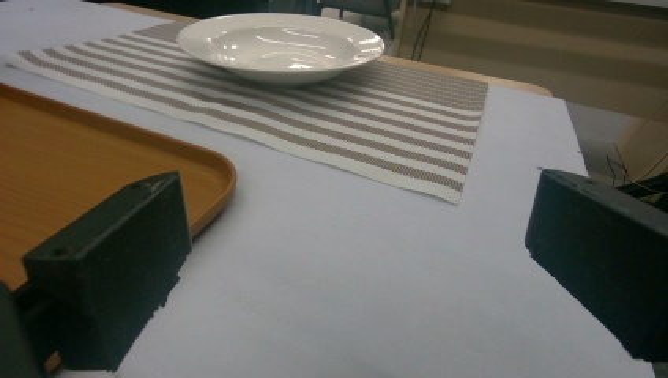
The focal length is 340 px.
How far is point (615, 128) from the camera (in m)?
1.922
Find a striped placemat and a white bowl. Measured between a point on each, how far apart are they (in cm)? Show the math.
Striped placemat: at (383, 122), depth ≈ 29.5 cm
White bowl: at (281, 49), depth ≈ 40.7 cm
Offset across the image ≈ 15.1 cm
Depth offset = 40.7 - 29.5 = 11.2 cm
Distance = sqrt(offset across the image^2 + depth offset^2) = sqrt(15.1^2 + 11.2^2) = 18.8 cm
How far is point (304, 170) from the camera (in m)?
0.232
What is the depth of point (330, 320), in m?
0.147
